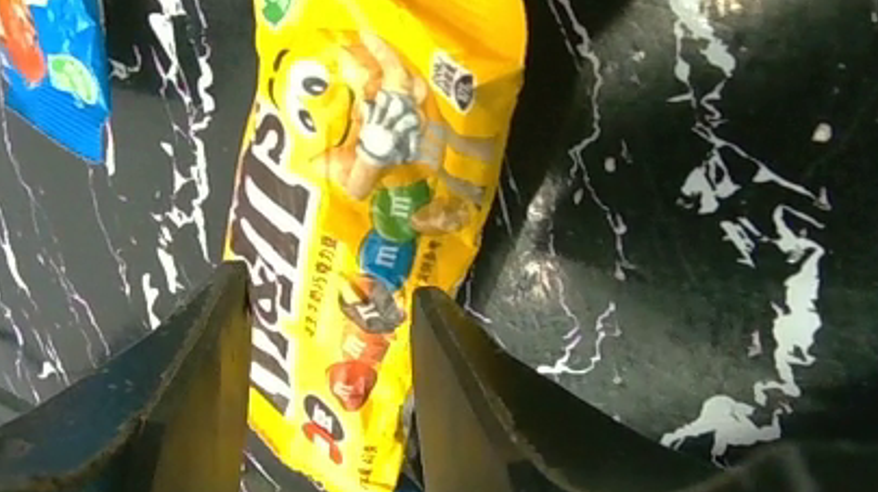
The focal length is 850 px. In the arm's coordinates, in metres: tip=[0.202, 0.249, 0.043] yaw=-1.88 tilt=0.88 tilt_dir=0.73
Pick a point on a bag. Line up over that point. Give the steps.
Bag: at (380, 165)
Going straight down, the gripper lands at: (372, 279)
Error right in the image ~ 0.000 m
Error up in the image ~ 0.023 m
Image right, in the arm's axes = (cos(yaw), sin(yaw)) = (cos(-1.88), sin(-1.88)) = (-0.304, -0.953)
Image up, in the arm's axes = (-sin(yaw), cos(yaw)) = (0.953, -0.304)
Move = error right * image right + error up * image up = 0.000 * (-0.304, -0.953) + 0.023 * (0.953, -0.304) = (0.022, -0.007) m
Goal = tip + move = (0.202, 0.249) + (0.022, -0.007) = (0.224, 0.242) m
Length of the move = sqrt(0.022**2 + (-0.007)**2) = 0.023 m
Lined up to begin with (within 0.02 m)? 0.023 >= 0.02, so no
